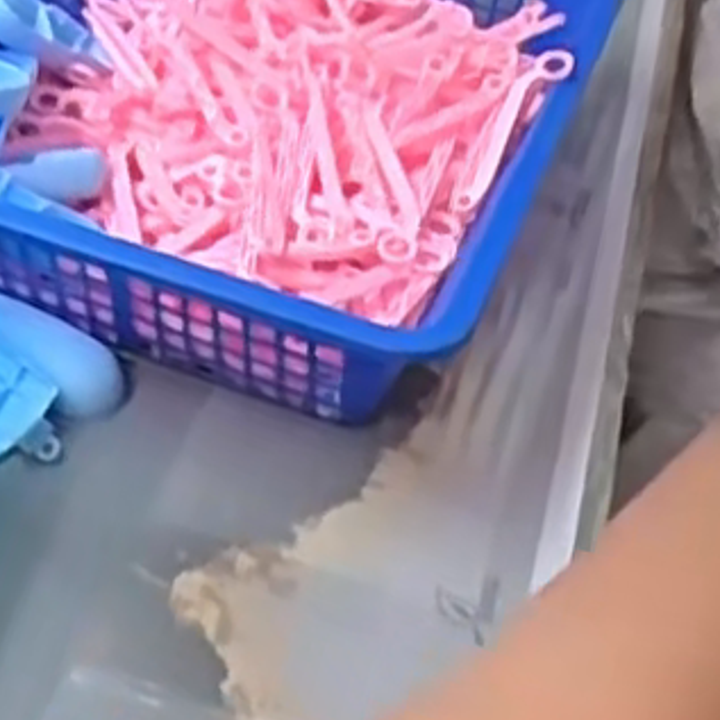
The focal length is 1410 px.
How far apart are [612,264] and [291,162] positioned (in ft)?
0.42

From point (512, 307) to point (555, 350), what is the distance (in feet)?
0.07

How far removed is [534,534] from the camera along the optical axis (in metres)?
0.43

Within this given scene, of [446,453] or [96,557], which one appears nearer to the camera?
[96,557]

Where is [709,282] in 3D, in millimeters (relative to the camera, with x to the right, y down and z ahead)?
(302, -69, 1279)

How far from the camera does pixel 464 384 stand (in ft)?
1.57

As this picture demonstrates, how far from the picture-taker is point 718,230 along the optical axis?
3.702 ft

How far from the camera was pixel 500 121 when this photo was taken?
512 mm

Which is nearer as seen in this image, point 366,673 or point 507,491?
point 366,673

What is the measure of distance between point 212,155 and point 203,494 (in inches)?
5.38

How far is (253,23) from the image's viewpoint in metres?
0.54

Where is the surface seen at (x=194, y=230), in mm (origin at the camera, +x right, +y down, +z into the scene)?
(-57, -45, 484)

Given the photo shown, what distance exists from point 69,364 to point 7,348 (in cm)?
2.1

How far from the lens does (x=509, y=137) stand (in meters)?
0.51

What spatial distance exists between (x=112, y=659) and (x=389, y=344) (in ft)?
0.38

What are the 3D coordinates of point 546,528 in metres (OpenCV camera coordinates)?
(0.055, 0.050, 0.436)

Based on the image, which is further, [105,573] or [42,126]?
[42,126]

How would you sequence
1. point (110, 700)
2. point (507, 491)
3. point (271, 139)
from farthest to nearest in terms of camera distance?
point (271, 139) > point (507, 491) > point (110, 700)

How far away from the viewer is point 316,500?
433 mm

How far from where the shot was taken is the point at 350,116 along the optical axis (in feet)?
1.66

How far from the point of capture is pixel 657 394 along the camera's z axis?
48.35 inches

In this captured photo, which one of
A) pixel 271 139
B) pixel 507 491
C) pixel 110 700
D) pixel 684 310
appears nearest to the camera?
pixel 110 700
